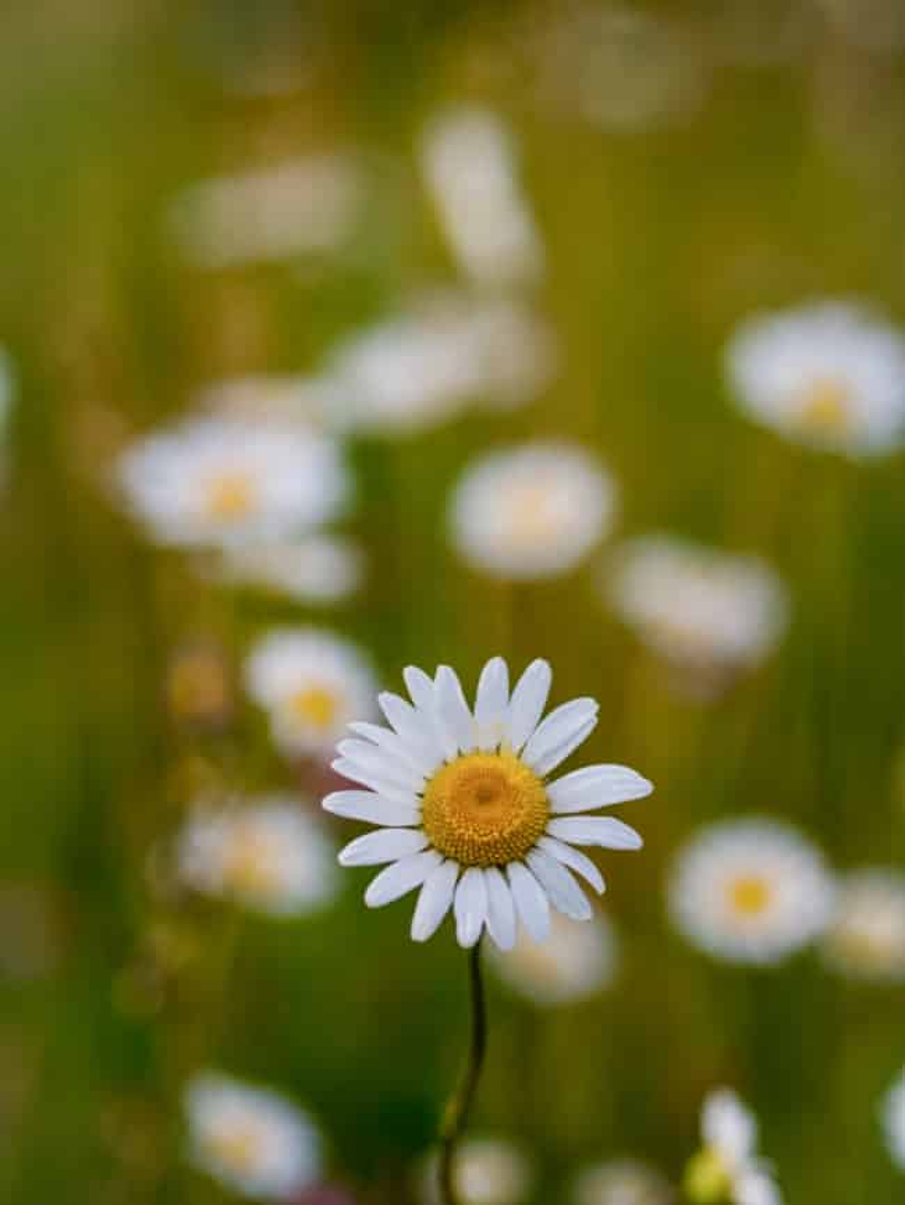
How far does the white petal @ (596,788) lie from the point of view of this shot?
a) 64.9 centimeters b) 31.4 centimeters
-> b
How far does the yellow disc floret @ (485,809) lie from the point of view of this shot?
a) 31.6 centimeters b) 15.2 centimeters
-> a
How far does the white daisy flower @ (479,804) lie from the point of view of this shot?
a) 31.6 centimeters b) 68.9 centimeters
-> a
